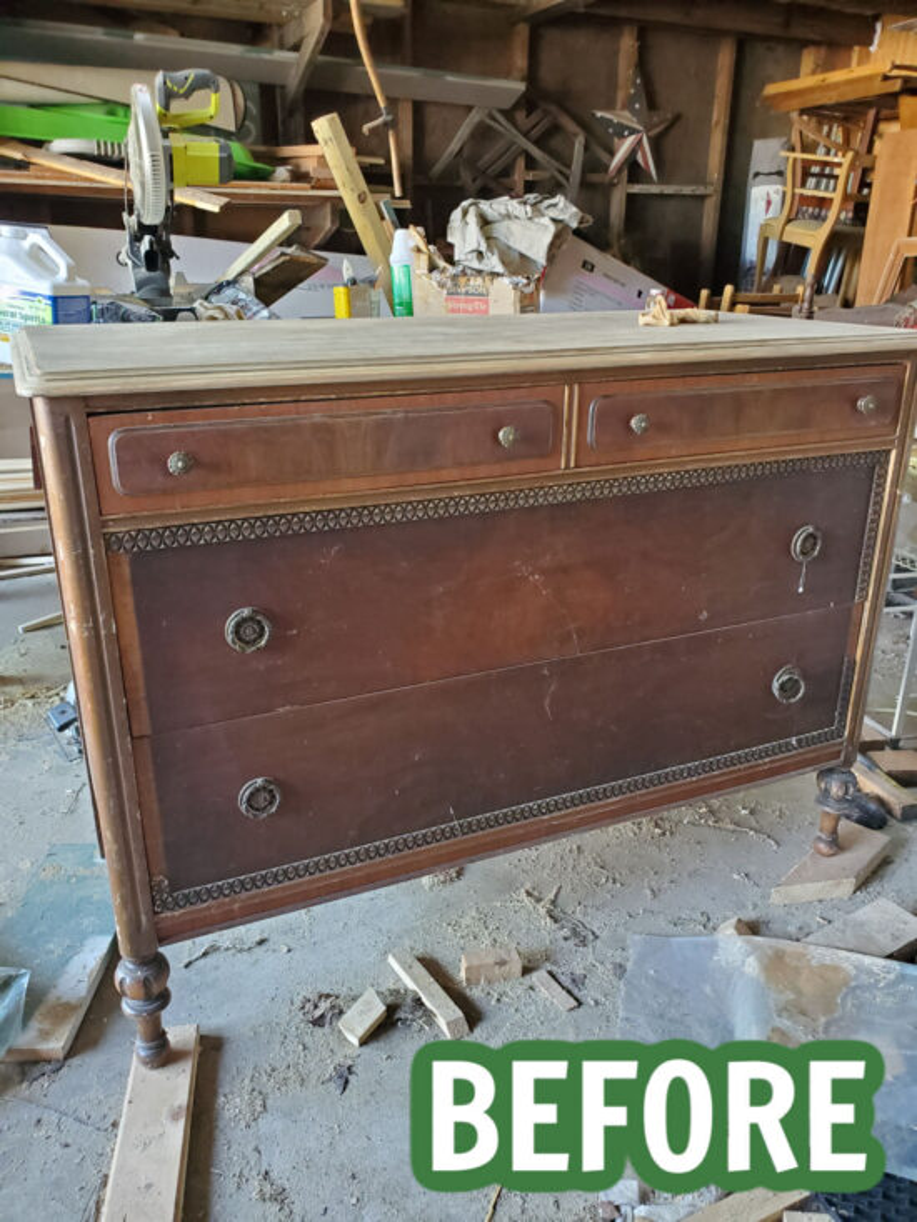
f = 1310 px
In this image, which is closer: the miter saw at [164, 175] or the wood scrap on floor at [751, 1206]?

The wood scrap on floor is the nearer one.

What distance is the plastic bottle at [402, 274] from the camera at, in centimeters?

It's about 262.6 centimeters away.

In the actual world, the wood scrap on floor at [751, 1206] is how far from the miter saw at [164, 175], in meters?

roughly 1.828 meters

